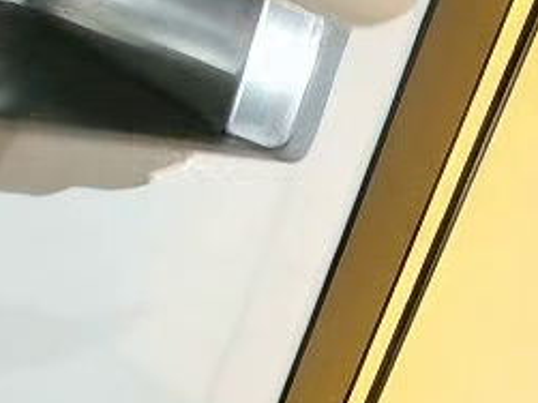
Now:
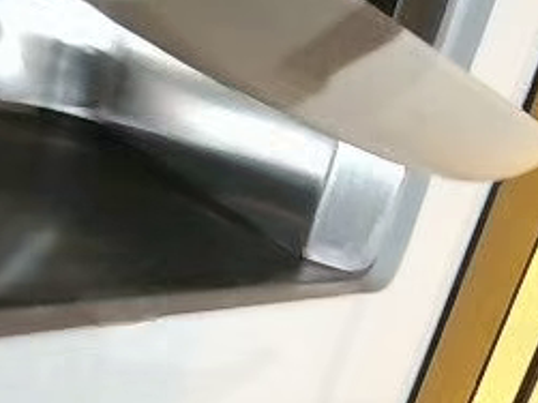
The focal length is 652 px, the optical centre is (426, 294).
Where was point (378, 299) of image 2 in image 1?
[297, 178]
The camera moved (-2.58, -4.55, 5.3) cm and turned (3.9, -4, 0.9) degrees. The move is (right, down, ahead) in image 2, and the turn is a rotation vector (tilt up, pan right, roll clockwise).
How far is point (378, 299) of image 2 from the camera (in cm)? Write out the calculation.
In image 1: (297, 178)
Lens distortion: small
With the camera's turn undone = (297, 178) rotated by (-3.9, 4, -0.9) degrees = (343, 226)
Disparity in y = 226 - 299 = -73 px
Pixels from centre = 226 - 294 = -68 px
Depth = (focal length · move down - pixels from centre · move ahead) / disparity = (652 · (-4.55) - (-68) · 5.3) / (-73) = (-2966.6 - (-360.4)) / (-73) = -2606.2 / (-73) = 35.7 cm
